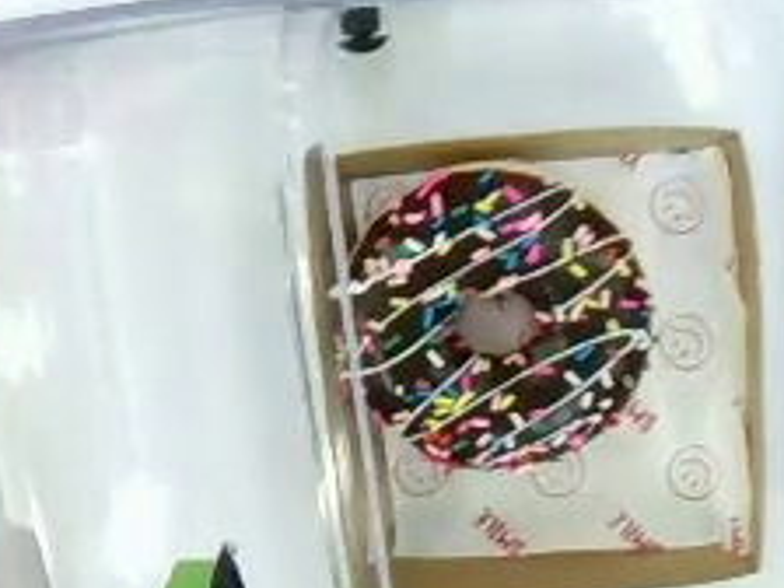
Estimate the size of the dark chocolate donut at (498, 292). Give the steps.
True size ≈ 9.1 cm
Edge pixels: (502, 169), (502, 467)
Size in the image = 467 − 169 = 298 px
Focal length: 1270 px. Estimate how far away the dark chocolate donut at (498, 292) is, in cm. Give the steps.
Distance from the camera = focal length × true size / size in the image = 1270 × 9.1 / 298 = 38.8 cm
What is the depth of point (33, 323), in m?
0.40
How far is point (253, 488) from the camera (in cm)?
40.9
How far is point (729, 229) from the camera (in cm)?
37.9
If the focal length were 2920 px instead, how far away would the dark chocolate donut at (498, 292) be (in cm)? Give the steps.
Distance from the camera = focal length × true size / size in the image = 2920 × 9.1 / 298 = 89.2 cm
